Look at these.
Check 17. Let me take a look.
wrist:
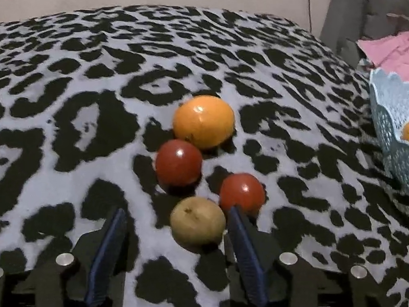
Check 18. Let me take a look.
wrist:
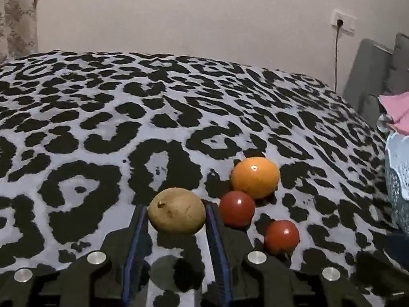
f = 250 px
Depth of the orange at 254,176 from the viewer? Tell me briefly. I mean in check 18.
I'd estimate 0.198 m.

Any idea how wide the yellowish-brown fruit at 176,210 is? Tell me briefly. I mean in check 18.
About 0.028 m across.

